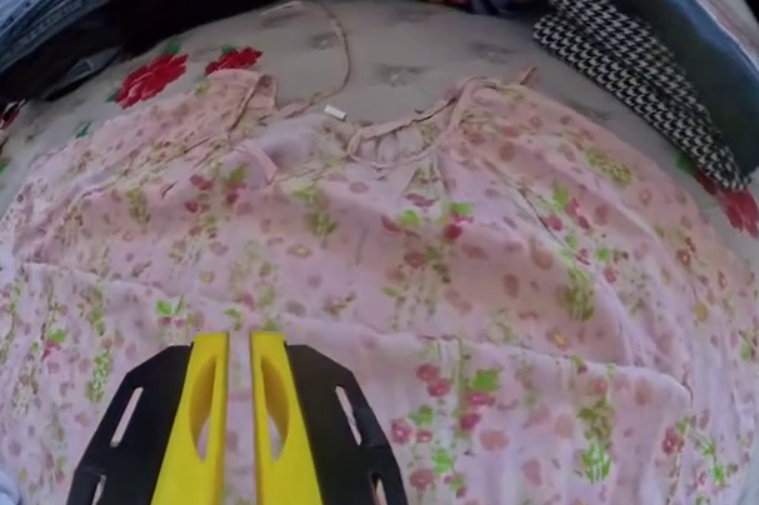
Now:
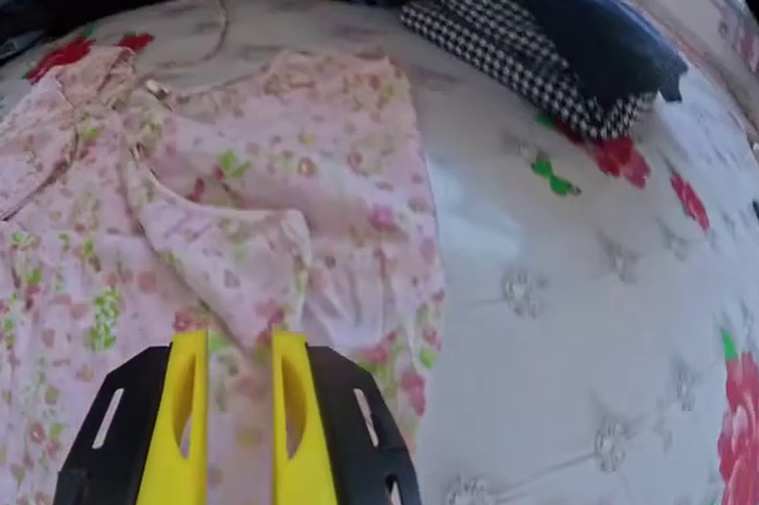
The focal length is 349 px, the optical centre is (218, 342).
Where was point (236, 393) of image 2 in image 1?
out of view
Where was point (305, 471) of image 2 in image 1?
moved
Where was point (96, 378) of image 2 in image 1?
hidden
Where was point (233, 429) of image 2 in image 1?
out of view
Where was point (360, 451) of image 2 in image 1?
on the gripper
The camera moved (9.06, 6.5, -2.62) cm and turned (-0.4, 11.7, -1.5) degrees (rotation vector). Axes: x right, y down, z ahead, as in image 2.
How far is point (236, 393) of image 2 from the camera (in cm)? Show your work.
Same point in image 1: out of view, so can't triangulate
Estimated depth ≈ 20.7 cm
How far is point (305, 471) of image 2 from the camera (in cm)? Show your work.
Same point in image 1: it moved, so can't triangulate
Estimated depth ≈ 7.2 cm
